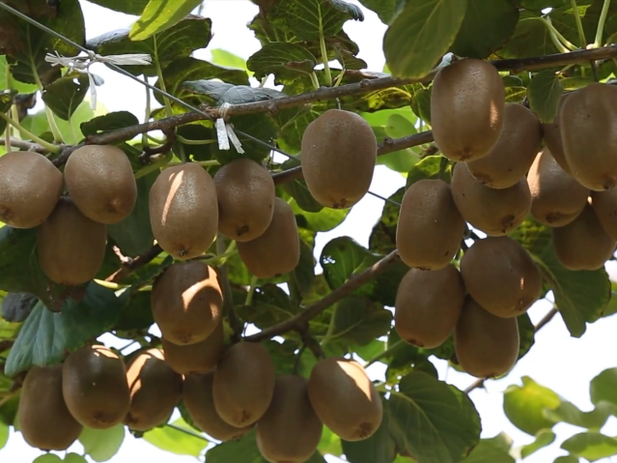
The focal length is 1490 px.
Prompt: What distance separates the green leaf at [62, 329] from the camera, in m? Leave out the unit.
Response: 1.062

Prompt: Estimate the real-world distance between the green leaf at [62, 329] and the kiwifruit at [600, 135]. Give it in m. Leave out the unit.
Response: 0.419

Prompt: what depth is the kiwifruit at [600, 135] at
Give it in m. Leave out the unit.
Response: 0.870

Prompt: Let me know the depth of point [485, 102]. Give it in m. Leave out the unit.
Response: 0.858

Prompt: How far back from the lens is point [456, 201], in m? Leave out the unit.
Response: 0.968

Prompt: If you stretched a string from point [350, 152] straight to point [485, 102], how long would it be, in m? Leave out the unit.
Response: 0.116

Prompt: Point [229, 185] — depth, in m? Leave out the unit.
Response: 0.977

Prompt: What is the distance between the camera and point [350, 152], in m? Leave out the unit.
Response: 0.941

